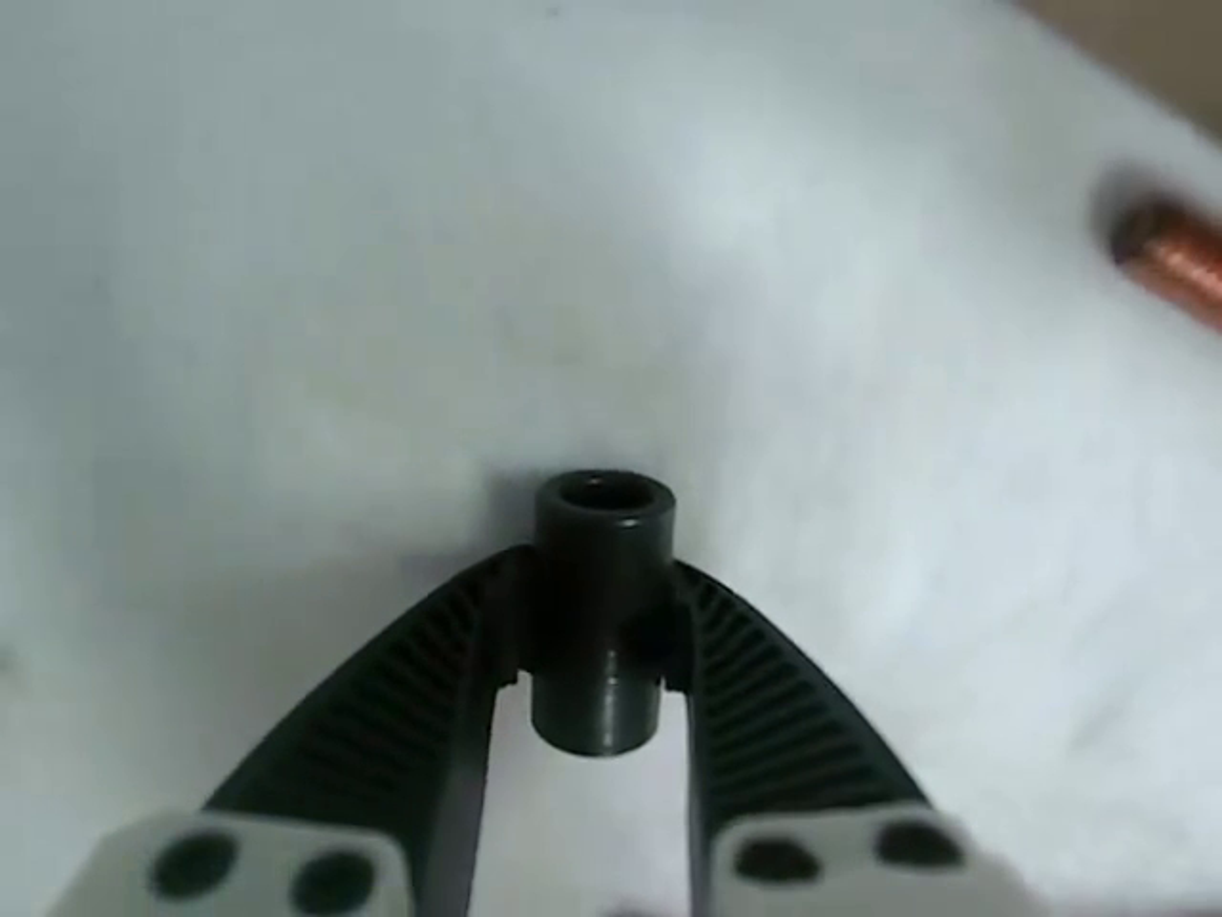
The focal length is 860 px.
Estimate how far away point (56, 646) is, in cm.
15.2
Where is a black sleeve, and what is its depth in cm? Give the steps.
Position in the image: (606, 619)
Edge pixels: (598, 756), (610, 471)
Size in pixels = √((610 - 598)² + (756 - 471)²) = 285 px
Actual size ≈ 4.2 cm
Distance from the camera = focal length × actual size / size in pixels = 860 × 4.2 / 285 = 12.7 cm
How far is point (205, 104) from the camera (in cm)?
12.1
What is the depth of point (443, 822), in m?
0.082
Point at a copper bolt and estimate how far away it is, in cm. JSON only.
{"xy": [1169, 255], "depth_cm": 11.3}
